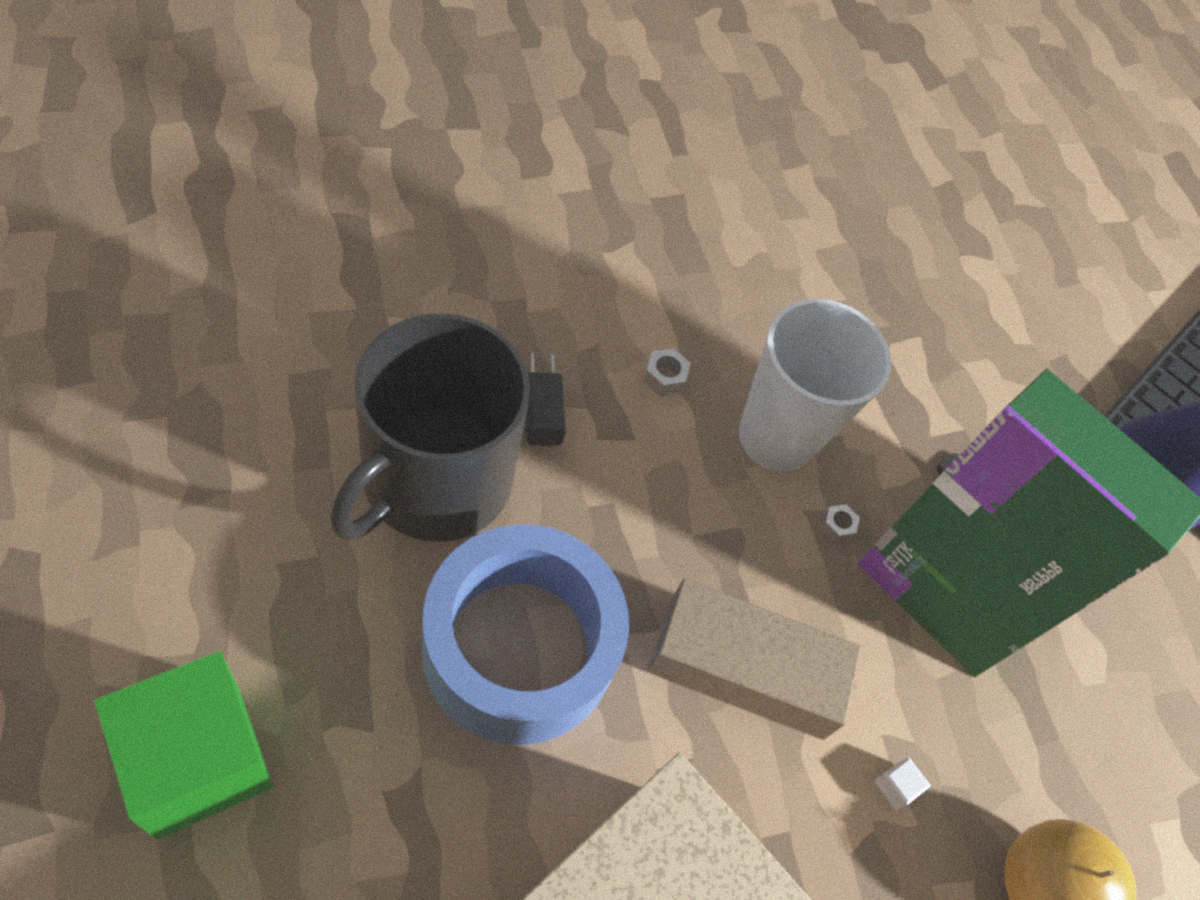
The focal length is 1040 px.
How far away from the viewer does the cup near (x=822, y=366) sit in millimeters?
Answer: 636mm.
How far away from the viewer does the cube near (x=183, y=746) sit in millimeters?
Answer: 465mm.
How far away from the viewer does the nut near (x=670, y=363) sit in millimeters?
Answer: 673mm.
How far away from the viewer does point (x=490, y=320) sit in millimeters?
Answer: 674mm.
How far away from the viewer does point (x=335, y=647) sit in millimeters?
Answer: 555mm.
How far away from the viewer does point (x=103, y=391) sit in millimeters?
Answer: 606mm.
